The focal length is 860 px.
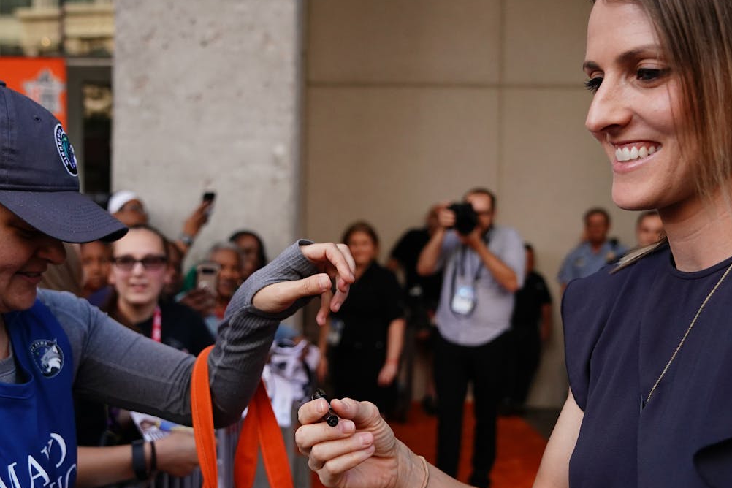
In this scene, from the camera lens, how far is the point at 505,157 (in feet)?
29.5

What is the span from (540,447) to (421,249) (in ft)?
7.44

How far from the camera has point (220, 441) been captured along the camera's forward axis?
10.5 feet

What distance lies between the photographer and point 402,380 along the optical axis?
8.42 metres

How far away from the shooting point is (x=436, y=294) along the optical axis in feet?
25.7

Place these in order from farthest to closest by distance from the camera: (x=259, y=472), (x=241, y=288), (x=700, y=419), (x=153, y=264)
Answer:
(x=259, y=472) > (x=153, y=264) > (x=241, y=288) > (x=700, y=419)

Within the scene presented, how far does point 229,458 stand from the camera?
3.44 meters

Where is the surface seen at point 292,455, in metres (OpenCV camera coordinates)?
(-0.40, 1.16, 4.66)

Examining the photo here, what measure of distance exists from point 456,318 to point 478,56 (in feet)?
13.4

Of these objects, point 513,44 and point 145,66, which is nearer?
point 145,66

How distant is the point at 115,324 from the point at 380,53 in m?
7.37

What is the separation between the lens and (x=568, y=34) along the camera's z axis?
8954mm

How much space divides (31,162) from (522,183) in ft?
25.7

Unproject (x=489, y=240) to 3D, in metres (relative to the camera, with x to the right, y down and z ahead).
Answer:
(0.84, -0.02, 5.94)

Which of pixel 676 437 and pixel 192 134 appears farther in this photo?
pixel 192 134

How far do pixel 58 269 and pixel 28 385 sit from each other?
1.40 m

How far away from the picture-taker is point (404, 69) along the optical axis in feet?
29.5

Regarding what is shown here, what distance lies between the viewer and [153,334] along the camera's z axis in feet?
10.9

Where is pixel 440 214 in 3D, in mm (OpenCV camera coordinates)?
(479, -189, 5578)

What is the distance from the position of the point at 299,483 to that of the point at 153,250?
2.18 metres

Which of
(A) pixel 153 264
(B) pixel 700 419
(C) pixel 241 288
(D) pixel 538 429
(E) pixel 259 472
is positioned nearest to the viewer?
(B) pixel 700 419

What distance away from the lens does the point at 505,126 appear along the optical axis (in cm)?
901

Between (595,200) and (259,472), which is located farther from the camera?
(595,200)
